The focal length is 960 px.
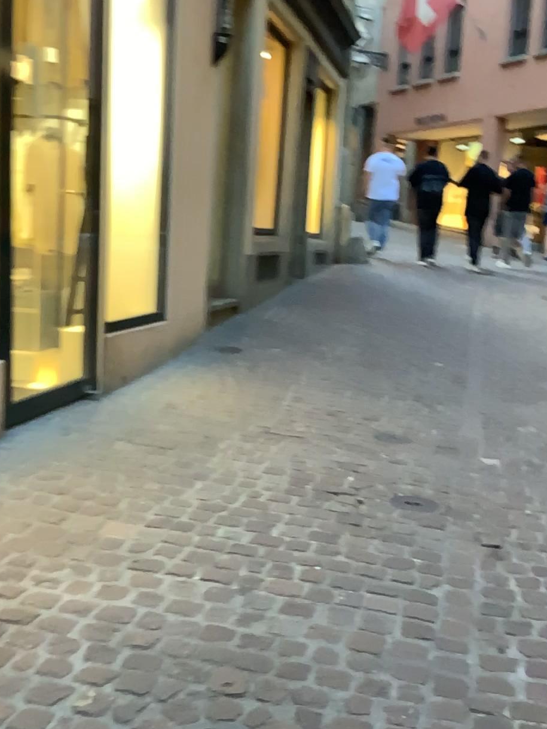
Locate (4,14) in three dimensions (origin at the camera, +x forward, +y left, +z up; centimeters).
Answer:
(390, 109, 142)

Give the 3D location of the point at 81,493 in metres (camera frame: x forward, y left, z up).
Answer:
(3.48, 0.70, -0.47)

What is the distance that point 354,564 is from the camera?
3066 mm

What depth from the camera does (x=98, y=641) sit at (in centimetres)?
248

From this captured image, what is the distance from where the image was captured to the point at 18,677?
2283 mm

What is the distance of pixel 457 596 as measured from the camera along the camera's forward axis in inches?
114

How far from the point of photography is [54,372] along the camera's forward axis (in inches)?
184

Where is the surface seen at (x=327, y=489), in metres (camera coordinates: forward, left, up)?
(3.75, -0.21, -0.49)

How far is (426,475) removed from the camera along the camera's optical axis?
13.2 ft

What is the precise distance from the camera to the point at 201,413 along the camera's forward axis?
471 cm

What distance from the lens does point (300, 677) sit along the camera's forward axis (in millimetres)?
2370

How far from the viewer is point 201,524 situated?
10.8 ft
